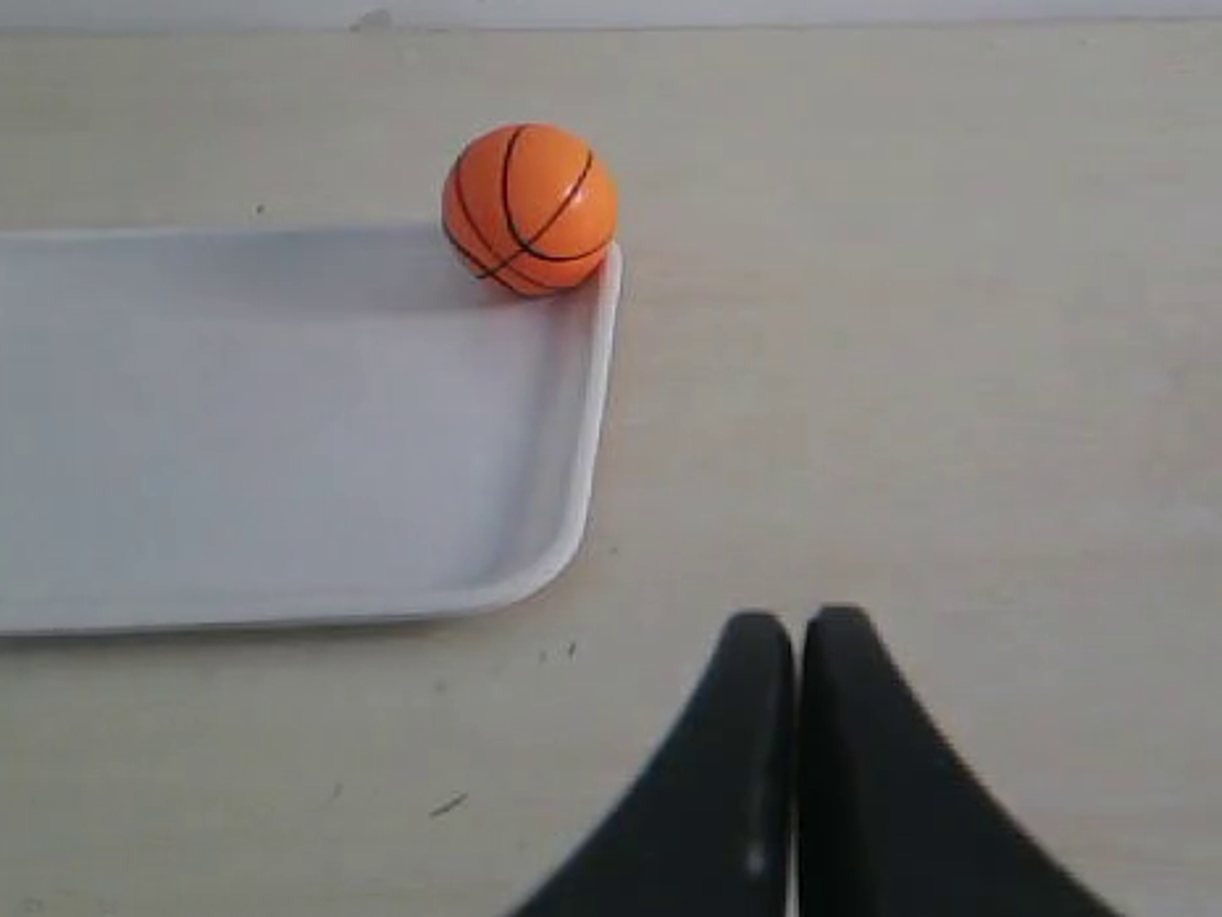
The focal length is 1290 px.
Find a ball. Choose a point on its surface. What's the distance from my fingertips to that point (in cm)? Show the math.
Where the fingertips would meet: pixel (797, 703), depth ≈ 12.0 cm
Ball: pixel (532, 211), depth ≈ 42.5 cm
Ahead = object depth − fingertip depth = 42.5 − 12.0 = 30.5 cm
Right of the fingertips ≈ -8.8 cm
Down from the fingertips ≈ -8.0 cm
Straight-line distance = √(ahead² + right² + down²) = √(30.5² + (-8.8)² + (-8.0)²) = 32.7 cm
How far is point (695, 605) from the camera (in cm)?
34.8
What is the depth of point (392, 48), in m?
0.645
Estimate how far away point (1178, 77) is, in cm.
59.5
